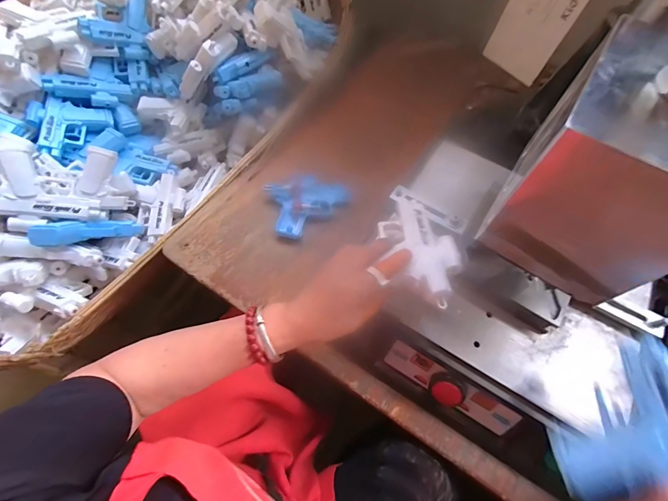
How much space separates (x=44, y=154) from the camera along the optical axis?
0.570 metres

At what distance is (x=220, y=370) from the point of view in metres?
0.349

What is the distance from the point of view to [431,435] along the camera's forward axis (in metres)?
0.428

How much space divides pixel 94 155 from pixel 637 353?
2.588 ft

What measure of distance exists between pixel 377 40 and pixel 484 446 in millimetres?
1003

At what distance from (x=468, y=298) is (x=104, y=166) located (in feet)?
2.051

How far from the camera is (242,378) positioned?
1.543ft

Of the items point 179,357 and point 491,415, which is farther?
point 491,415

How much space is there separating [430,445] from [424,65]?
0.769 m

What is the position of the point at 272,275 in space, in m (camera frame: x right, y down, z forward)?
(-0.099, 0.040, 0.531)

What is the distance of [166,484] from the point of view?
231mm

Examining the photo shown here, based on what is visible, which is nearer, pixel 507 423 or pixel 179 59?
pixel 507 423

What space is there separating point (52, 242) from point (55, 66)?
0.371m

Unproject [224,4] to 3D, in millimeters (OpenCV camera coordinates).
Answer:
(-203, -457, 609)

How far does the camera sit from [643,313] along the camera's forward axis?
1.376ft

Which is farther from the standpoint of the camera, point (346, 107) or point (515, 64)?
point (346, 107)

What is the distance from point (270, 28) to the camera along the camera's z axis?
616mm

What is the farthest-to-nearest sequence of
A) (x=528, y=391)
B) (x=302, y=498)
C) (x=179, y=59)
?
(x=179, y=59), (x=302, y=498), (x=528, y=391)

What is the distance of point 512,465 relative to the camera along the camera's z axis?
1.347ft

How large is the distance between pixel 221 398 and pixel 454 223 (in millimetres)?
408

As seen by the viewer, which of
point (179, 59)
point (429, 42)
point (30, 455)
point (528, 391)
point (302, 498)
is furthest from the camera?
point (429, 42)

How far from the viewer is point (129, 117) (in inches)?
27.24

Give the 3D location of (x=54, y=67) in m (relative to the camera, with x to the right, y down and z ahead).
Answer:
(-0.528, -0.344, 0.618)
